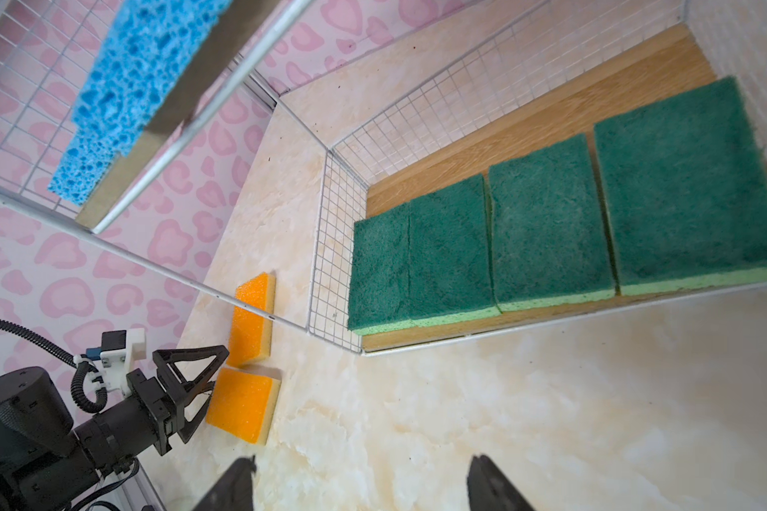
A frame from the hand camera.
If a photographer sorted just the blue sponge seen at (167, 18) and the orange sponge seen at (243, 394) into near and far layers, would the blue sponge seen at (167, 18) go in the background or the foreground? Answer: the foreground
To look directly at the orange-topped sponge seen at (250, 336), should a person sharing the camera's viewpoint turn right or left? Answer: left
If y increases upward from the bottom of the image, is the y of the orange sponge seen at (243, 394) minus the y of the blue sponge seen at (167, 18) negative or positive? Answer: negative
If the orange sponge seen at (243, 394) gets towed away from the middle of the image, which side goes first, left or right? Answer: left
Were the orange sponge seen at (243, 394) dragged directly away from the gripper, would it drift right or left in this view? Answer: left
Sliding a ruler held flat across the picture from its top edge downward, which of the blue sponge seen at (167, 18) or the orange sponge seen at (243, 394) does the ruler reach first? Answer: the blue sponge
